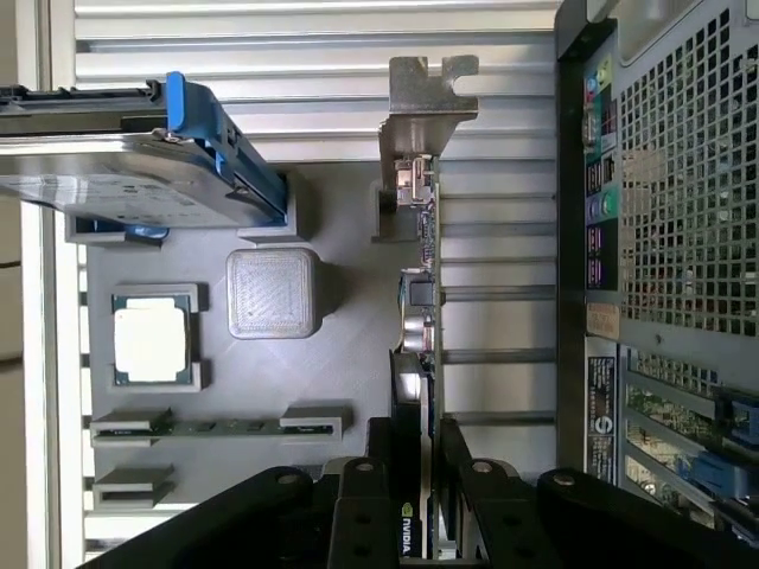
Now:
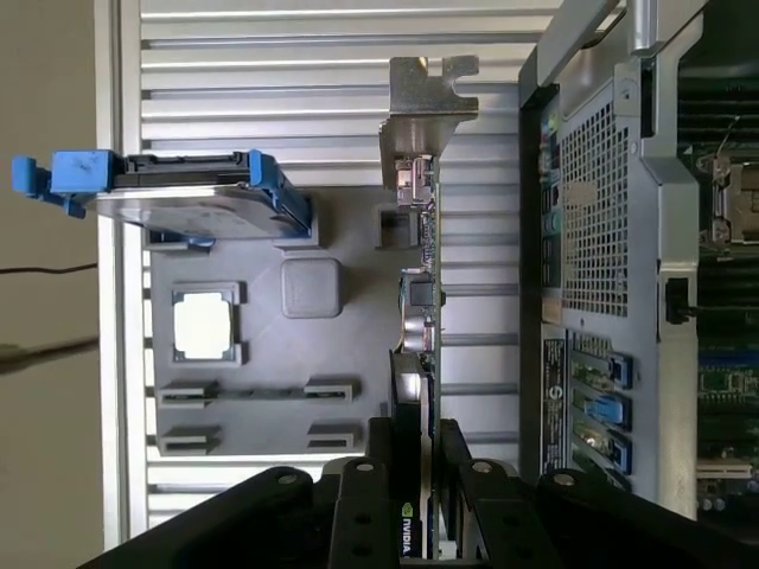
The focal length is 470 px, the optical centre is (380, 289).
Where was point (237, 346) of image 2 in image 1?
[196, 366]
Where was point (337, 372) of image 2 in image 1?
[323, 398]
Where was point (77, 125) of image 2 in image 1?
hidden
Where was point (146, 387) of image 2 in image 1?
[83, 416]
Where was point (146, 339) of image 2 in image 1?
[83, 356]
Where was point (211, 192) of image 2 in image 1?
[118, 146]
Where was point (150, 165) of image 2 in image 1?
[17, 101]
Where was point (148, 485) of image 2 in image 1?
[86, 540]
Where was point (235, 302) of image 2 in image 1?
[192, 310]
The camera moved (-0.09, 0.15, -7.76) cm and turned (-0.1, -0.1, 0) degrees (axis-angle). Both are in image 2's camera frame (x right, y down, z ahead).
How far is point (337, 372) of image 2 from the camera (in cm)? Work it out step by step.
Match in image 1: (323, 398)
Lens distortion: small
Corrected for the turn = (323, 398) rotated by (0.1, 0.1, 0) degrees = (324, 397)
Shift in y = 397 - 372 = 25 px
Pixels from centre = 397 - 289 = 108 px
Depth = (focal length * move down - pixels from centre * move ahead) / shift = (470 * 0.15 - 108 * (-7.76)) / 25 = (70.5 - (-838.08)) / 25 = 908.58 / 25 = 36.3 cm
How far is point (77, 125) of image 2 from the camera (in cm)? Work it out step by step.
Match in image 1: hidden, so can't triangulate
Depth by eye ≈ 119.7 cm
